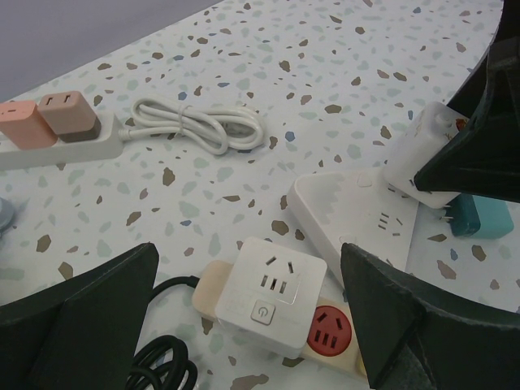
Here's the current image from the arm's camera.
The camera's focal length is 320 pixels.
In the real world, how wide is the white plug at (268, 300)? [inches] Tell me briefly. Around 2.2 in across.
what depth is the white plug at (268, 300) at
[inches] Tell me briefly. Roughly 7.8 in.
